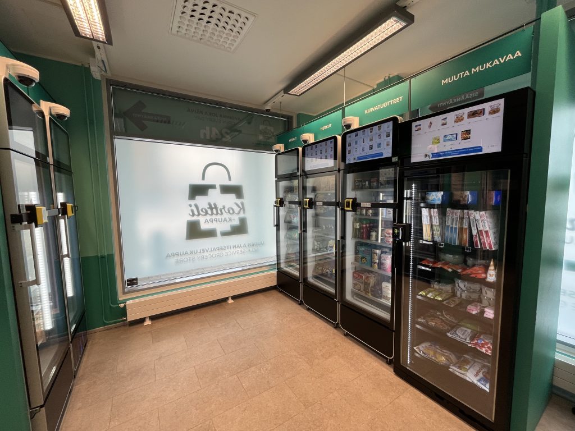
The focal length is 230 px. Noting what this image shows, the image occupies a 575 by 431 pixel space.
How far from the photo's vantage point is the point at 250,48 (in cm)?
254

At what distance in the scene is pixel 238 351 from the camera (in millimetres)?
2621

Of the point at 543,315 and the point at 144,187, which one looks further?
the point at 144,187

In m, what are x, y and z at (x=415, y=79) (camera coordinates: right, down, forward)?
(1.16, -1.24, 2.12)

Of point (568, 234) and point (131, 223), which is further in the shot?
point (131, 223)

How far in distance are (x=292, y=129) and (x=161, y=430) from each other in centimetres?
395

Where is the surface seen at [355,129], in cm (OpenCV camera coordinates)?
(74, -92, 251)

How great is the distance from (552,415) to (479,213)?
1.69 m

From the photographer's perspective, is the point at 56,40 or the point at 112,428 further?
the point at 56,40

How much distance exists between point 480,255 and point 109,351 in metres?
3.87

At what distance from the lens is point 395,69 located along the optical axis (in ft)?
10.1

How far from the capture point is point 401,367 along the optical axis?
2172 millimetres

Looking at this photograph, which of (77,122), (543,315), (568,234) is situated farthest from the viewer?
(77,122)

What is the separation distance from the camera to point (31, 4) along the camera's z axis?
1.95m

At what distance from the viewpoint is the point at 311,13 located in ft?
6.76

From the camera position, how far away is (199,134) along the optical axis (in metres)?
3.70

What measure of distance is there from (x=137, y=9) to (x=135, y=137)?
5.29 ft

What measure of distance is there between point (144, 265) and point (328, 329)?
8.95 feet

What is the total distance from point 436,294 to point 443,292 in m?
0.07

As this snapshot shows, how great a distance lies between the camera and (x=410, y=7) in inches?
79.1

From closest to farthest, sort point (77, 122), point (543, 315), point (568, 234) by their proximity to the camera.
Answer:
1. point (543, 315)
2. point (568, 234)
3. point (77, 122)

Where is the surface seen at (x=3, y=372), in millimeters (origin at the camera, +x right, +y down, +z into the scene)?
(-1649, 915, 1351)

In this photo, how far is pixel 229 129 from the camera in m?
3.95
